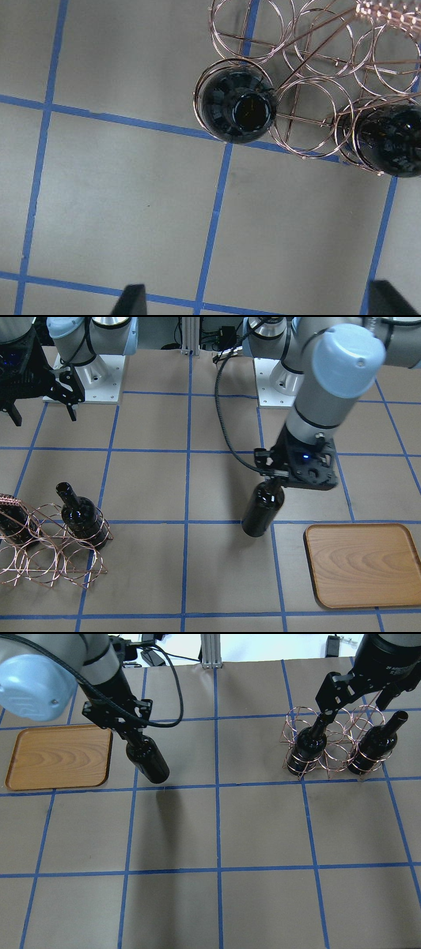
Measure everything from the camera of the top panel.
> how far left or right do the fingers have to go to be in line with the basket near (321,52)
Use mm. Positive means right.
112
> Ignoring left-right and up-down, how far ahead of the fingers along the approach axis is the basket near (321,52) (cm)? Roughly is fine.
34
